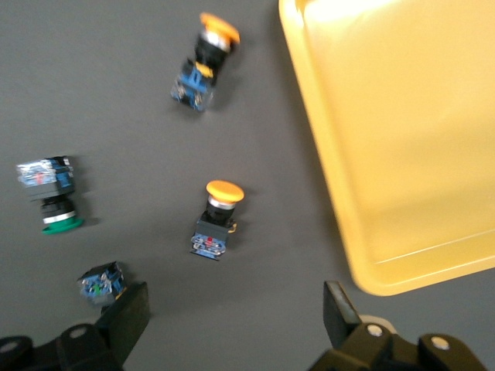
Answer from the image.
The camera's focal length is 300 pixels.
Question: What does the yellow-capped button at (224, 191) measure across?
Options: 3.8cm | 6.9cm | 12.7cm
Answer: 3.8cm

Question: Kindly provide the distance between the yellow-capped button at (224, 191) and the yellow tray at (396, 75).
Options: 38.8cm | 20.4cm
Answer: 20.4cm

